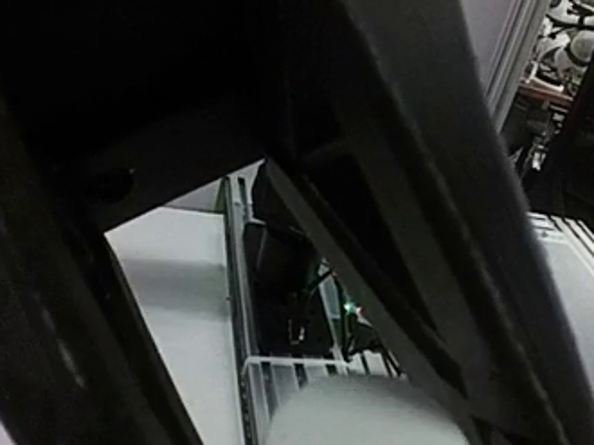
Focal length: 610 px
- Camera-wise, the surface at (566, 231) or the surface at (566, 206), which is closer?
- The surface at (566, 231).
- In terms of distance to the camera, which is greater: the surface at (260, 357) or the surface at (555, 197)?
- The surface at (555, 197).
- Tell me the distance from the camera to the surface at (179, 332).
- 54.6 cm.
